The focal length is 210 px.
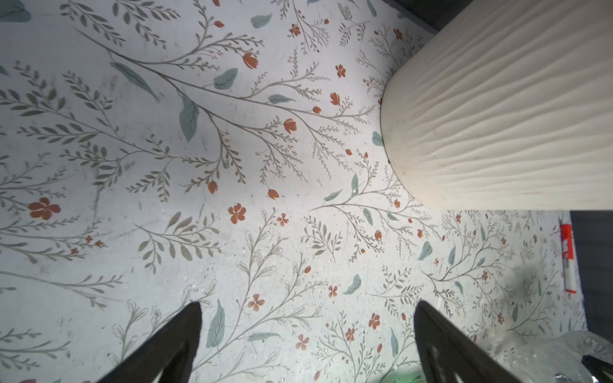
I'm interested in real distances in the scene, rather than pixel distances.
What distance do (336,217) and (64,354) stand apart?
23.5 centimetres

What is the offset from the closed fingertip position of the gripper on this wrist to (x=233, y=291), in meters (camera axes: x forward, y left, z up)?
(0.099, 0.065, -0.033)

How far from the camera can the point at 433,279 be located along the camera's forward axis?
306mm

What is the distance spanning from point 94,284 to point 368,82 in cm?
34.6

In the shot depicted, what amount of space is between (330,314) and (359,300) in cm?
4.0

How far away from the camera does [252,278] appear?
0.201 meters

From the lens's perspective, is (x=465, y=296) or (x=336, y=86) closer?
(x=336, y=86)

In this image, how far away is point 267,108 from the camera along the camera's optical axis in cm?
22.9

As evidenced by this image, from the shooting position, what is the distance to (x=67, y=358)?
0.472 feet

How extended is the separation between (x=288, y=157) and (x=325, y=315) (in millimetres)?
162

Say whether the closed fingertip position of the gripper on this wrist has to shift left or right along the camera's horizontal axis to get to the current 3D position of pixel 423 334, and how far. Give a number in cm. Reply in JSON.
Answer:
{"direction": "right", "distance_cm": 4.8}

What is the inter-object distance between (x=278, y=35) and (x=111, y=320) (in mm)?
290

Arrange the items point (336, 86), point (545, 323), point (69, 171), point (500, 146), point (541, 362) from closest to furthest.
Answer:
point (69, 171), point (500, 146), point (336, 86), point (541, 362), point (545, 323)

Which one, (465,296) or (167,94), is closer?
(167,94)

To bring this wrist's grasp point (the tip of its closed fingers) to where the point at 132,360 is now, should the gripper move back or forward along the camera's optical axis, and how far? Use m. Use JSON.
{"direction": "back", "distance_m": 0.030}

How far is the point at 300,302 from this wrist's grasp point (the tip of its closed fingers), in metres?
0.136

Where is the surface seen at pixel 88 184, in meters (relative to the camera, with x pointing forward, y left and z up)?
(0.160, 0.162, 0.005)

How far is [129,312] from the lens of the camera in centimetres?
16.1

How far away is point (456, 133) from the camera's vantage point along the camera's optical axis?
0.690 ft

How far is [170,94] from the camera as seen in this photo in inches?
7.50

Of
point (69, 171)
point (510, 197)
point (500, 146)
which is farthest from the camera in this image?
point (510, 197)

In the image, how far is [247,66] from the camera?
22.5cm

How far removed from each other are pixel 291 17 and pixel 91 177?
25.2cm

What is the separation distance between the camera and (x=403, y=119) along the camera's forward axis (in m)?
0.260

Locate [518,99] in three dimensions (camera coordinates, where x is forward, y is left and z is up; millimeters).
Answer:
(164, -161, 66)

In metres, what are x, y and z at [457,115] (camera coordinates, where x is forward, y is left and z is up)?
(0.205, -0.143, 0.068)

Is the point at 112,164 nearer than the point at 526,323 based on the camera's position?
Yes
